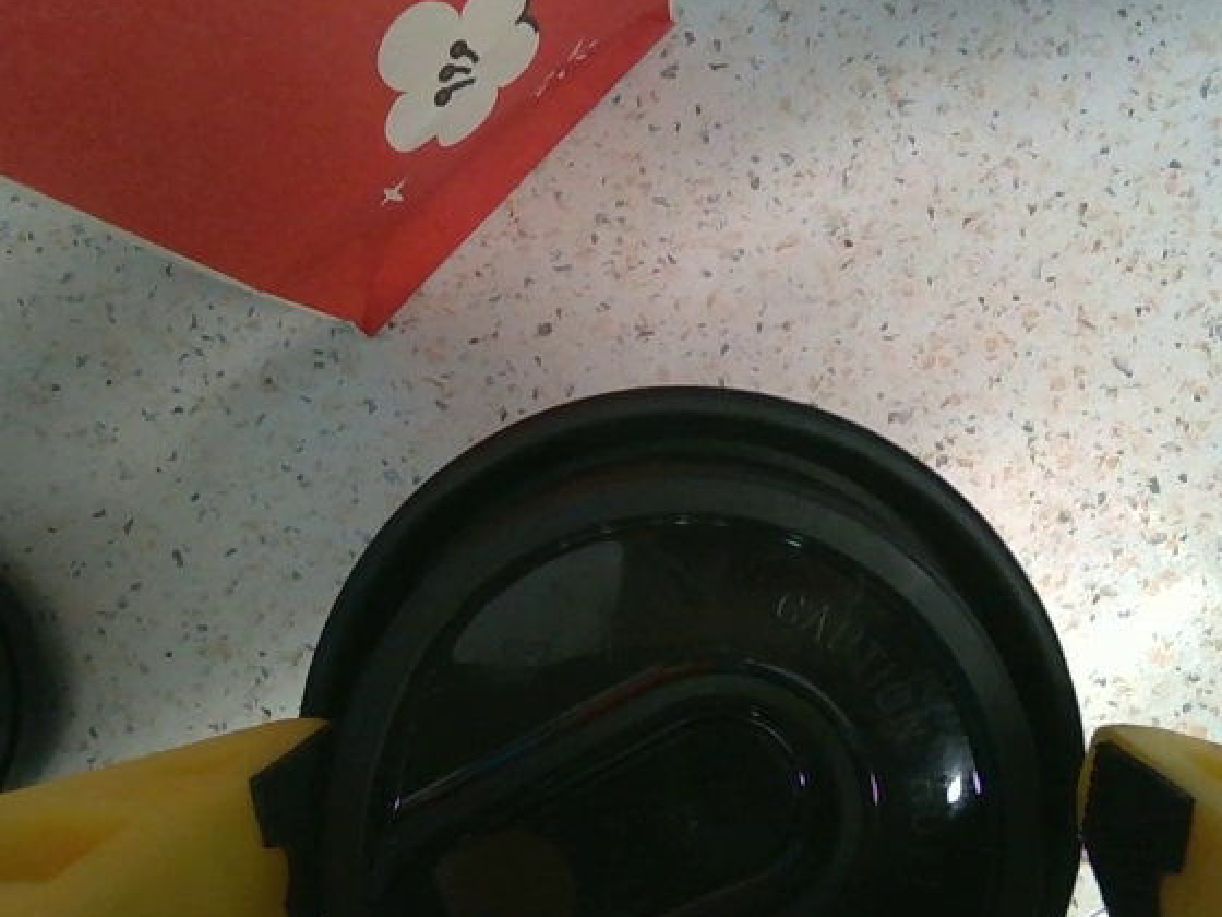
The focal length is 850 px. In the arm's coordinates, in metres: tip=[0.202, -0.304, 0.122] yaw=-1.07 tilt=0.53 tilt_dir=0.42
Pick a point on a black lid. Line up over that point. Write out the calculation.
Black lid: at (699, 677)
Going straight down, the gripper lands at: (709, 767)
Error right in the image ≈ -0.001 m
Error up in the image ≈ 0.011 m
Image right, in the arm's axes = (cos(yaw), sin(yaw)) = (cos(-1.07), sin(-1.07)) = (0.480, -0.877)
Image up, in the arm's axes = (-sin(yaw), cos(yaw)) = (0.877, 0.480)
Move = error right × image right + error up × image up = -0.001 × (0.480, -0.877) + 0.011 × (0.877, 0.480) = (0.009, 0.006) m
Goal = tip + move = (0.202, -0.304) + (0.009, 0.006) = (0.211, -0.298) m
Distance to move = √(0.009² + 0.006²) = 0.011 m
Lined up before moving (within 0.02 m)? 0.011 < 0.02, so yes
